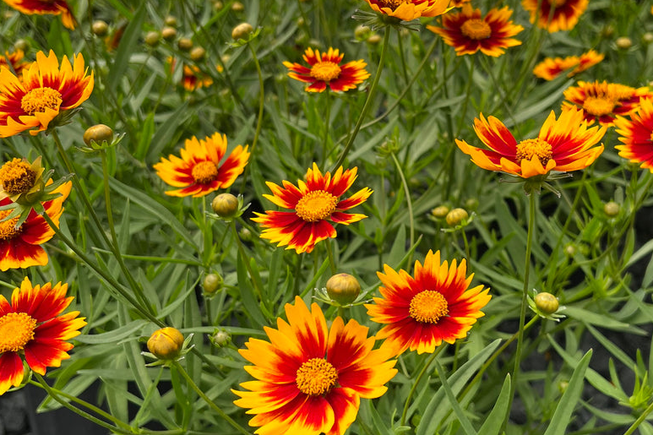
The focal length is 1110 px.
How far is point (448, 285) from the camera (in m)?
0.475
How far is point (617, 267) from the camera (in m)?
0.625
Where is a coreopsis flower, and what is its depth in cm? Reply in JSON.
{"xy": [310, 377], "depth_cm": 44.0}
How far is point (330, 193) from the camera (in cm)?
49.3
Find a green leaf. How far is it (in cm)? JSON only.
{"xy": [557, 426], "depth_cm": 53.1}
